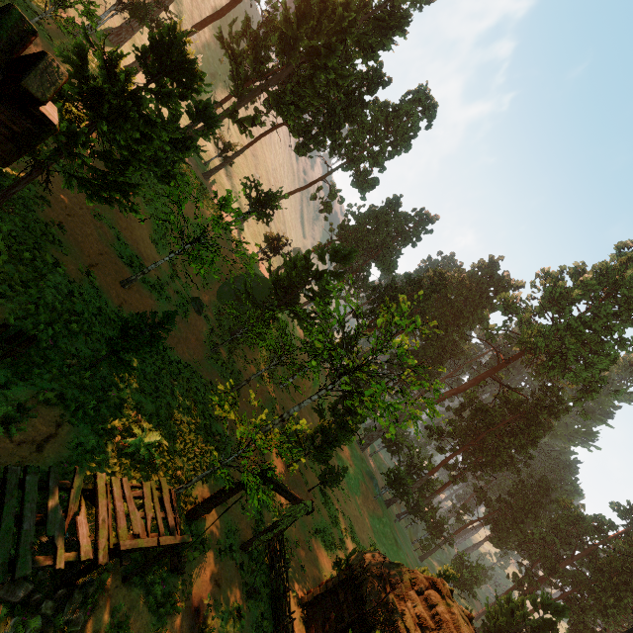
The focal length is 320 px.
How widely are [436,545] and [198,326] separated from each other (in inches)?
2030

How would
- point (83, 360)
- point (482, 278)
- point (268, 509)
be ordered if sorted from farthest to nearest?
point (482, 278)
point (268, 509)
point (83, 360)

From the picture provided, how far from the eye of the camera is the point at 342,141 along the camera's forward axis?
39.6 m

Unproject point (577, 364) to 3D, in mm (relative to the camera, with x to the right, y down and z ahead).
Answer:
(33401, 6148, 40562)

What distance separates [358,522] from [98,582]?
2974 cm

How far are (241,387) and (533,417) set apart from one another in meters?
43.4

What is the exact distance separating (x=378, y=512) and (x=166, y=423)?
1369 inches

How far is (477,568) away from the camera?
155 ft

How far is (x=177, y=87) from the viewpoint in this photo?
10031mm

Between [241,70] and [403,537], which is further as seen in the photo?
[403,537]

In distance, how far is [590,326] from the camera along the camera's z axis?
4366 centimetres

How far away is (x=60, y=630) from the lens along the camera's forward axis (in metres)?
6.59

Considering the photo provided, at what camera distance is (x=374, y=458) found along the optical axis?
63.6 meters

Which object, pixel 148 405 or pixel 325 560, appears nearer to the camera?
pixel 148 405

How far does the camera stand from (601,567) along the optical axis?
135 ft

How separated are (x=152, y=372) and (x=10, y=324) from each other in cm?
725

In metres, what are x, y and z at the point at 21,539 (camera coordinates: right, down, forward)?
(-5.11, 3.86, 5.48)

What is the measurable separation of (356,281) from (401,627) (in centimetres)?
4533

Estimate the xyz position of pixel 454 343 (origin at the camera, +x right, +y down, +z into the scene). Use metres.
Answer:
(25.94, 5.11, 59.50)

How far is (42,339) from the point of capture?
397 inches

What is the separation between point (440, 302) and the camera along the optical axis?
192 feet

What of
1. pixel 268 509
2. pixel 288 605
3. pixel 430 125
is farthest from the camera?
pixel 430 125

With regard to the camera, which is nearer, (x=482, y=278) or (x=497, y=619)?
(x=497, y=619)
